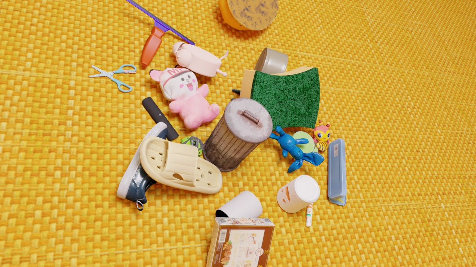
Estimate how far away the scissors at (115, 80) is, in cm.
97.9
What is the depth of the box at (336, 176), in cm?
109.5
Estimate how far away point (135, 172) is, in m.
0.820
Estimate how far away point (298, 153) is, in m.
0.987
